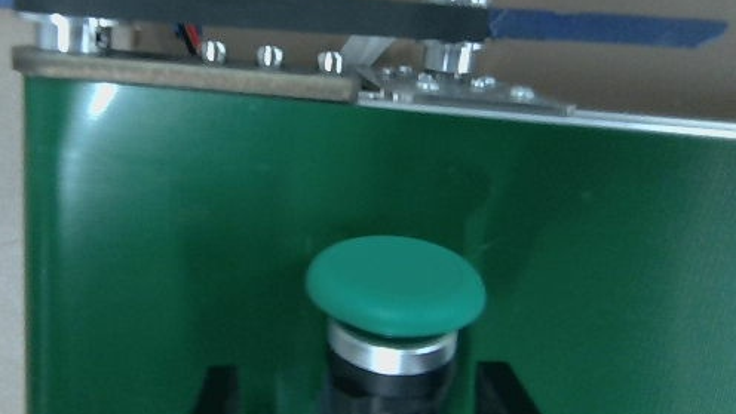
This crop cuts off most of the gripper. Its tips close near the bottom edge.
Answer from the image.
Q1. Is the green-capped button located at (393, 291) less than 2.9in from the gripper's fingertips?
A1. Yes

